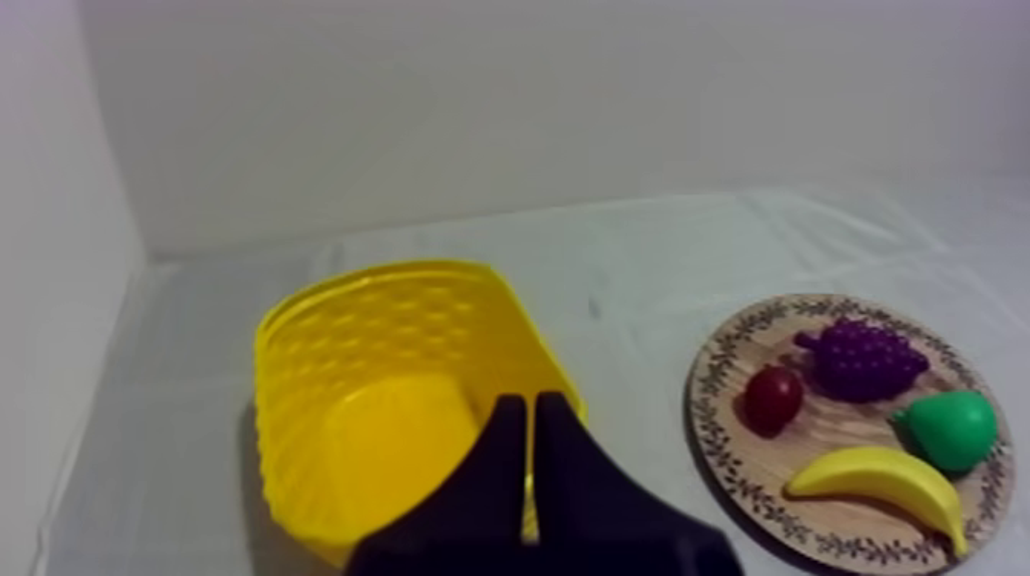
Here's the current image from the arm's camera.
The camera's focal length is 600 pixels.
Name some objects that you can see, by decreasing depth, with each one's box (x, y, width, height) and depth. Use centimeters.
- yellow plastic basket: [254, 260, 332, 307], 50.0 cm
- purple toy grapes: [794, 319, 135, 84], 45.4 cm
- red toy fruit: [743, 366, 60, 71], 43.5 cm
- green toy pear: [894, 391, 104, 82], 37.5 cm
- yellow toy banana: [785, 446, 182, 112], 36.5 cm
- round wooden plate: [688, 294, 327, 280], 35.6 cm

